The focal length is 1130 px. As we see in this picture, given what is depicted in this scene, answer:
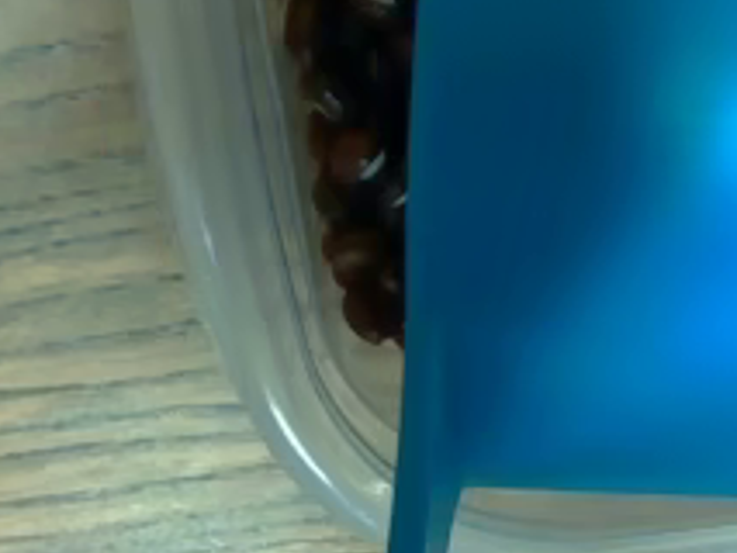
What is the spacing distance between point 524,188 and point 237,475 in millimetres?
122

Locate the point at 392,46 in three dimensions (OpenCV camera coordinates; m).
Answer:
(0.003, -0.026, 0.126)

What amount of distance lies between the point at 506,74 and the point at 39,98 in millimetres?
97

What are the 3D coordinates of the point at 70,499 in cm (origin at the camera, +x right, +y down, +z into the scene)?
(-5.1, 3.9, 19.8)

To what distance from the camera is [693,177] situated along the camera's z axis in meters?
0.088

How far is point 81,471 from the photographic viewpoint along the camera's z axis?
0.641 feet

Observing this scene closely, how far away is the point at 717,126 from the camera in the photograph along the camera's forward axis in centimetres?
8.8

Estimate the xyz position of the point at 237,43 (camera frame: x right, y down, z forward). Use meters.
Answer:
(-0.019, -0.034, 0.165)

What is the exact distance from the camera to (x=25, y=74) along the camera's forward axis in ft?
0.542

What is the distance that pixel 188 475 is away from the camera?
198mm

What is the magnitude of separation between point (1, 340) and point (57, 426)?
0.018 metres

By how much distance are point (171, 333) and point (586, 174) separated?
110mm

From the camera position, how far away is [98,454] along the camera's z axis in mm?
194

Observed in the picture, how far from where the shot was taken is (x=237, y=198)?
0.176 meters

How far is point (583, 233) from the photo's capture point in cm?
9.0

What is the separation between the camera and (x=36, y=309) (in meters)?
0.181

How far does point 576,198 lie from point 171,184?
0.097 metres

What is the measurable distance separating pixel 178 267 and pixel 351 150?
0.201 feet
